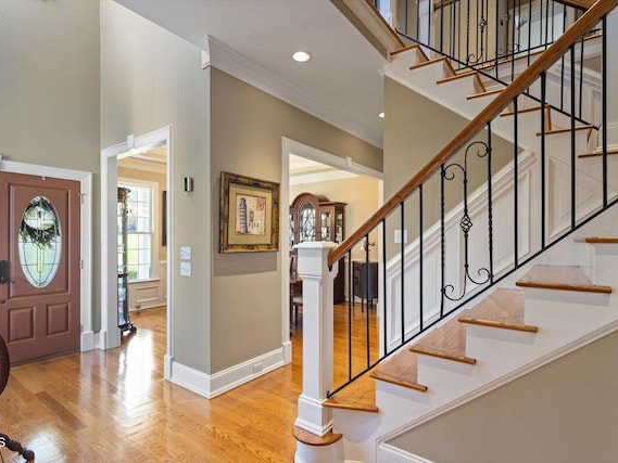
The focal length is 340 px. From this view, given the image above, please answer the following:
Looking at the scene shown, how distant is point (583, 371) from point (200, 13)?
304 cm

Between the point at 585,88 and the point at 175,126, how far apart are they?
349 cm

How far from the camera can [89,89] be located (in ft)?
13.9

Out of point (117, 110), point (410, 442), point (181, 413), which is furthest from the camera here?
point (117, 110)

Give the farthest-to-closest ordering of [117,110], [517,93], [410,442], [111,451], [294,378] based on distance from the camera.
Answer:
[117,110], [294,378], [111,451], [410,442], [517,93]

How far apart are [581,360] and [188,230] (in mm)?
2839

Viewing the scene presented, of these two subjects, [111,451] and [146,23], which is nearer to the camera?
[111,451]

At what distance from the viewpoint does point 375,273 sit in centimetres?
630

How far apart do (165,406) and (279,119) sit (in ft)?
9.17

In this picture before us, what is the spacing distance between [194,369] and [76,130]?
318 cm

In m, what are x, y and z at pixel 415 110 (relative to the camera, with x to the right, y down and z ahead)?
(0.94, -1.07, 3.02)

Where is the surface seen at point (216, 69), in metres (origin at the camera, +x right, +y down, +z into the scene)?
(-0.78, -1.38, 2.94)

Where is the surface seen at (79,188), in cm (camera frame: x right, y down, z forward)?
(-271, -51, 414)

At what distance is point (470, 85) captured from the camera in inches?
109

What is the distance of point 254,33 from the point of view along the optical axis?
2666 mm

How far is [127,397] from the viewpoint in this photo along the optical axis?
289cm

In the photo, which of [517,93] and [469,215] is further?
[469,215]

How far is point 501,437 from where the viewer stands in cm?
156

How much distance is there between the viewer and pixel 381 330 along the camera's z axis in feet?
9.88

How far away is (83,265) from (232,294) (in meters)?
2.28

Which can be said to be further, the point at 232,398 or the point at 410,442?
the point at 232,398

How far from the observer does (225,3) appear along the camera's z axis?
7.68 feet

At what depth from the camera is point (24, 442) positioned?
2.26 metres
